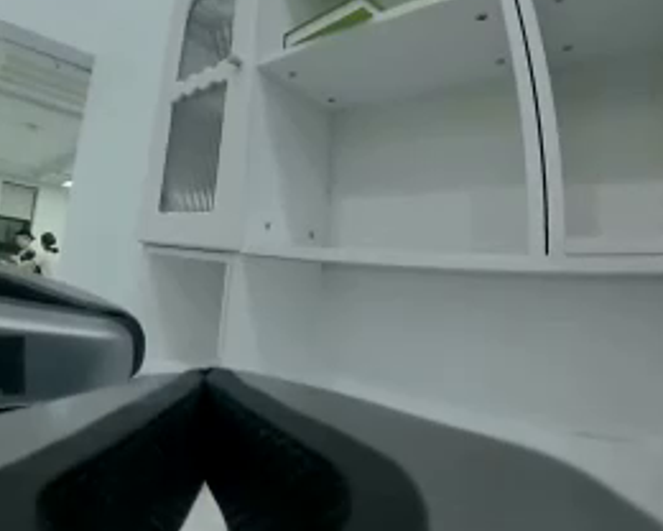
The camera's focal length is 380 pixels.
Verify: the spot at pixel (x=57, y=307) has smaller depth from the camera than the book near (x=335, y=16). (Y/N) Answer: Y
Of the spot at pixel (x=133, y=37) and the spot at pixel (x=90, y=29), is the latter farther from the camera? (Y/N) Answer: Y
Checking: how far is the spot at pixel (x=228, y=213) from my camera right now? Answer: 59.9 cm
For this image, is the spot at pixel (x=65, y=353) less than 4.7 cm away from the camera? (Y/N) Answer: N
